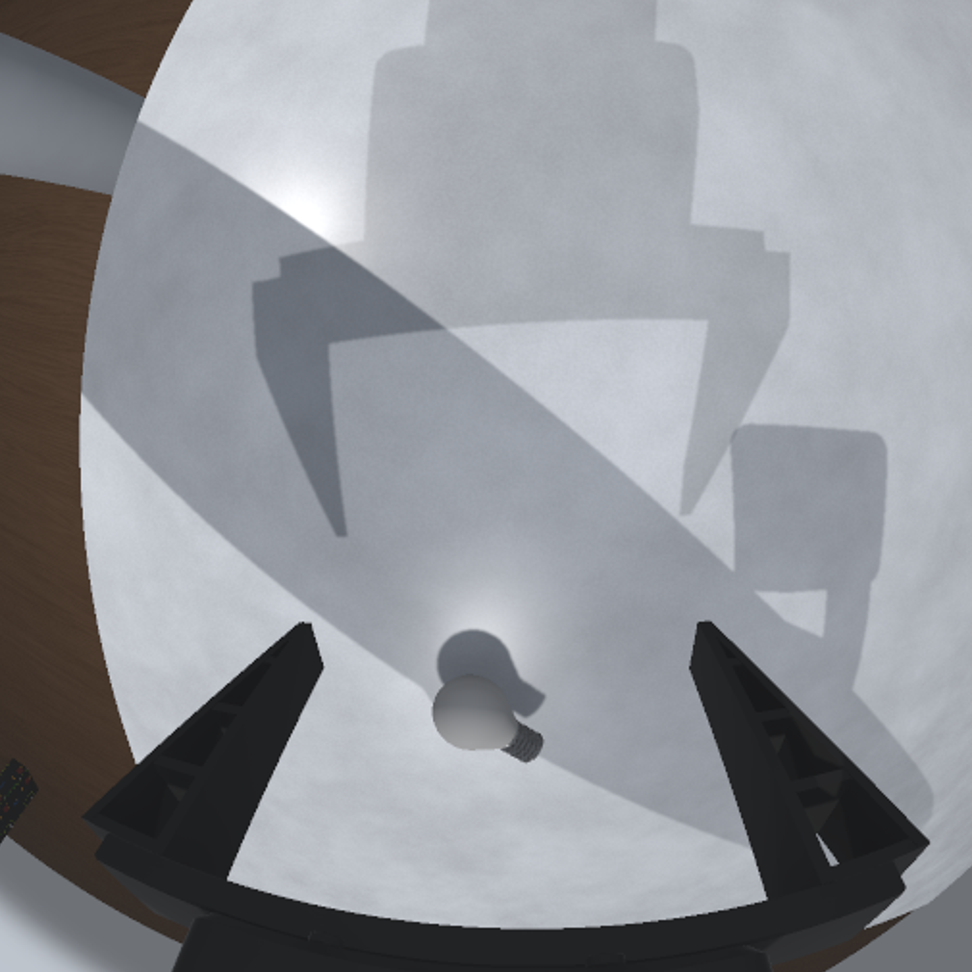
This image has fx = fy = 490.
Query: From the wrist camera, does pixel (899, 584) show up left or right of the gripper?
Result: right
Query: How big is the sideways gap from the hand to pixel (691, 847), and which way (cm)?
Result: 9.1 centimetres to the right
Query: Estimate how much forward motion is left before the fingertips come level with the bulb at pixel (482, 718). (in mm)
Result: about 11 millimetres
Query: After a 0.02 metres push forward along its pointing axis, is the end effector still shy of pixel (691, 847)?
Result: yes
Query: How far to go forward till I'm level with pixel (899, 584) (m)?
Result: about 0.041 metres
